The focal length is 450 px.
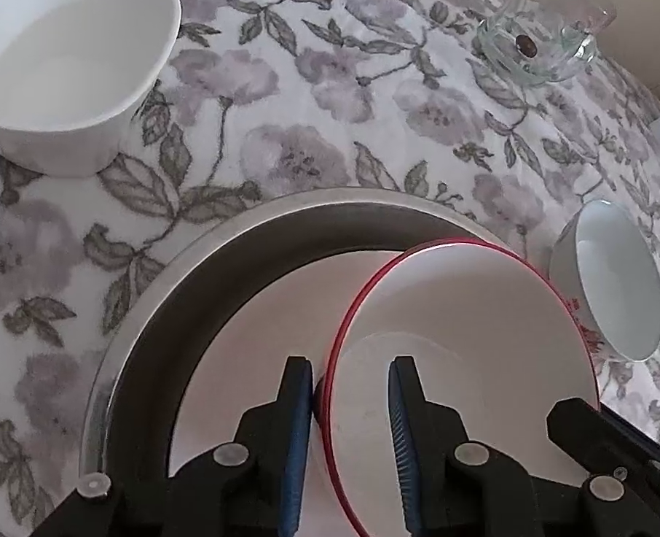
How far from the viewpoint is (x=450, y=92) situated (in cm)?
31.5

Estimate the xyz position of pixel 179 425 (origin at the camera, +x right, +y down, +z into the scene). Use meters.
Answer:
(-0.048, 0.050, 0.130)

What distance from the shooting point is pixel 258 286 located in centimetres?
15.8

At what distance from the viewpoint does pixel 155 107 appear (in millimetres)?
224

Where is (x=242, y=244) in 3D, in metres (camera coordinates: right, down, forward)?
(-0.032, -0.009, 0.159)

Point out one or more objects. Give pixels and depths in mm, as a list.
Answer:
- square white bowl (59, 68): 205 mm

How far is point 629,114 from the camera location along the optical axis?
1.495 feet

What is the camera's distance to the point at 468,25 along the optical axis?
351mm

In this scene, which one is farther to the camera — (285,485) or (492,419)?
(492,419)

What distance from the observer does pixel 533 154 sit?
1.092ft

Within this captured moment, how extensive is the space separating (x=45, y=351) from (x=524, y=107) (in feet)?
1.264

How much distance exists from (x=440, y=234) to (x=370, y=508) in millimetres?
123

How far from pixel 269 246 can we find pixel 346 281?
1.26 inches

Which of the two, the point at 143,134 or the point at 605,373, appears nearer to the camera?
the point at 143,134

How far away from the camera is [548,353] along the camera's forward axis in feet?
0.529

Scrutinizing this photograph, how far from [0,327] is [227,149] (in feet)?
0.490

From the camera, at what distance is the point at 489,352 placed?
0.173 meters

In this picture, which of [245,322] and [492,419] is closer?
[245,322]
